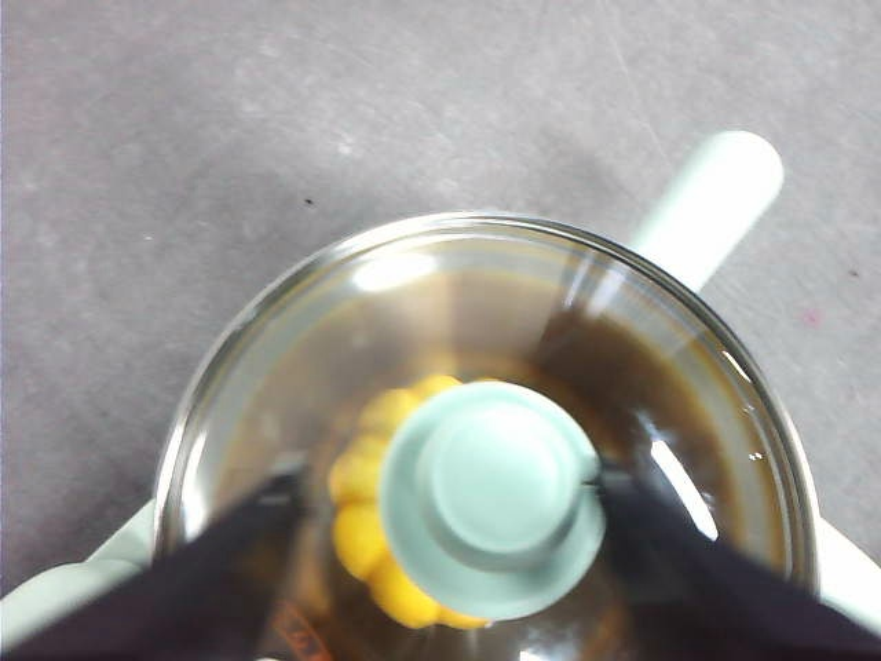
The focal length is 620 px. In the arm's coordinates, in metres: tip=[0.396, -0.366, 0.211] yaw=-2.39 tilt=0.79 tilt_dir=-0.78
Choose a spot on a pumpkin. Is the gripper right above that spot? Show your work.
Pumpkin: at (359, 530)
Where the gripper would land: (456, 481)
Offset right in the image ~ -0.026 m
Offset up in the image ~ -0.004 m
Image right, in the arm's axes = (cos(yaw), sin(yaw)) = (cos(-2.39), sin(-2.39)) = (-0.731, -0.683)
Image up, in the arm's axes = (-sin(yaw), cos(yaw)) = (0.683, -0.731)
Move = offset right * image right + offset up * image up = -0.026 * (-0.731, -0.683) + (-0.004) * (0.683, -0.731) = (0.016, 0.021) m
Target = tip + move = (0.396, -0.366) + (0.016, 0.021) = (0.412, -0.345) m
Length of the move = sqrt(0.016**2 + 0.021**2) = 0.026 m
Lined up (within 0.02 m)? 0.026 >= 0.02, so no
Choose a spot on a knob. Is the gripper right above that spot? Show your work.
Knob: at (494, 496)
Where the gripper would land: (456, 481)
Offset right in the image ~ 0.007 m
Offset up in the image ~ -0.004 m
Image right, in the arm's axes = (cos(yaw), sin(yaw)) = (cos(-2.39), sin(-2.39)) = (-0.731, -0.683)
Image up, in the arm's axes = (-sin(yaw), cos(yaw)) = (0.683, -0.731)
Move = offset right * image right + offset up * image up = 0.007 * (-0.731, -0.683) + (-0.004) * (0.683, -0.731) = (-0.008, -0.002) m
Target = tip + move = (0.396, -0.366) + (-0.008, -0.002) = (0.388, -0.368) m
Length of the move = sqrt((-0.008)**2 + (-0.002)**2) = 0.008 m
Lined up (within 0.02 m)? 0.008 < 0.02, so yes
